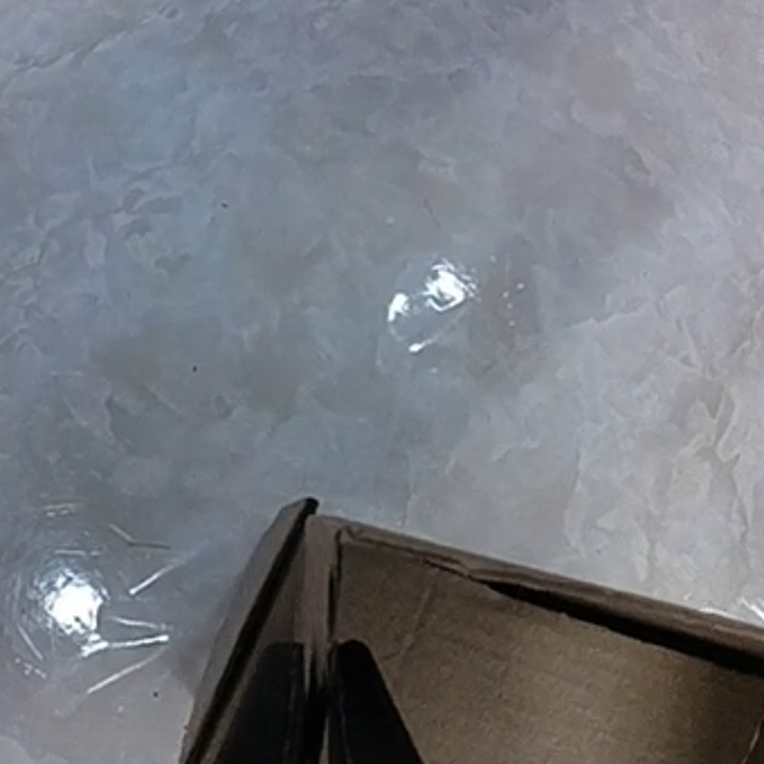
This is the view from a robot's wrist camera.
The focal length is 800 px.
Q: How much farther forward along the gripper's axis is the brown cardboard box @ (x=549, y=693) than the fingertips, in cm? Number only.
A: 7.4
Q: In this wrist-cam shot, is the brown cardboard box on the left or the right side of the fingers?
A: right
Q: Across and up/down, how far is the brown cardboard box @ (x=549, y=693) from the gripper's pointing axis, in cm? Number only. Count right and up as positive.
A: 7.5, -12.2
